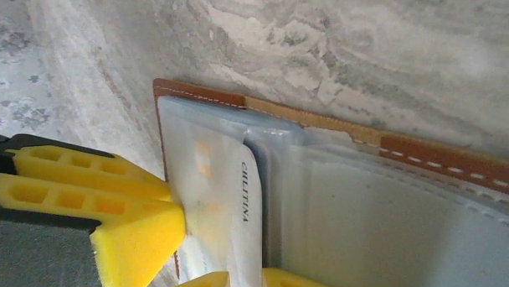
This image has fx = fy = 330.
Question: In the gripper's camera frame: up or down to point at the whitish card @ (225, 211)?
1: up 2: down
Answer: 1: up

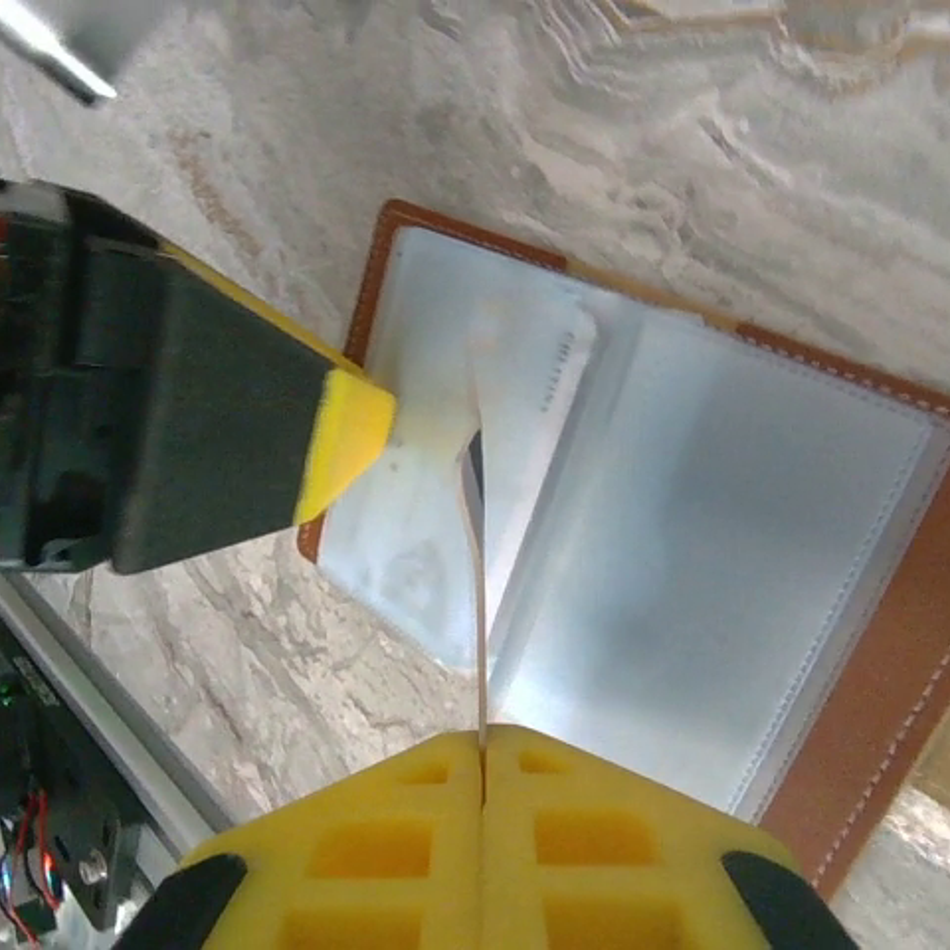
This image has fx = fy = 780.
Question: In the gripper's camera frame: up or down to point at the whitish card @ (555, 382)?
1: down 2: up
Answer: 2: up

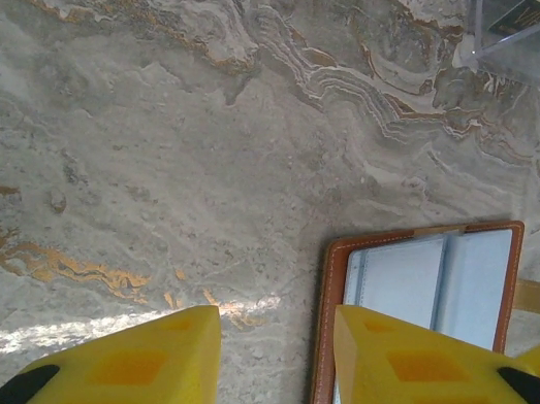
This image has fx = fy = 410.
Question: In the gripper's camera frame: up or down to point at the dark credit card @ (538, 6)?
1: down 2: up
Answer: 2: up

